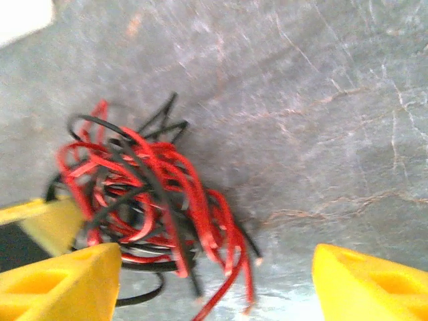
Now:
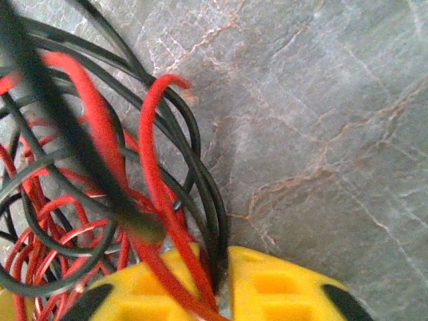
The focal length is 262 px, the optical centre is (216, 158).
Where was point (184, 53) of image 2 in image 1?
[266, 113]
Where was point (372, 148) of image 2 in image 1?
[349, 214]
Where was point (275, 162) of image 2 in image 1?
[295, 199]
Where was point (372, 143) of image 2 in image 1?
[351, 212]
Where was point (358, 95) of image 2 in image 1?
[353, 185]
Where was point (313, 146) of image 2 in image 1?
[320, 200]
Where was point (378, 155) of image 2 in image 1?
[351, 219]
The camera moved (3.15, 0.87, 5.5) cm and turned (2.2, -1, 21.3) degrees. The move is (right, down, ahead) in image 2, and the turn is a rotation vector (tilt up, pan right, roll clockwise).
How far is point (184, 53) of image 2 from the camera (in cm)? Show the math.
Same point in image 1: (266, 113)
Lens distortion: small
Without the rotation = (266, 113) rotated by (-2.2, 1, -21.3) degrees = (252, 107)
Disparity in x = 252 - 184 = 68 px
Pixels from centre = 252 - 216 = 36 px
Depth = (focal length × move right - pixels from centre × move ahead) / disparity = (262 × 3.15 - 36 × 5.5) / 68 = (825.3 - 198) / 68 = 627.3 / 68 = 9.2 cm
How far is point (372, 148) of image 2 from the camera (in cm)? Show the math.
Same point in image 1: (349, 214)
Lens distortion: small
Without the rotation = (349, 214) rotated by (-2.2, 1, -21.3) degrees = (369, 171)
Disparity in y = 171 - 148 = 23 px
Pixels from centre = 171 - 158 = 13 px
Depth = (focal length × move down - pixels from centre × move ahead) / disparity = (262 × 0.87 - 13 × 5.5) / 23 = (227.94 - 71.5) / 23 = 156.44 / 23 = 6.8 cm
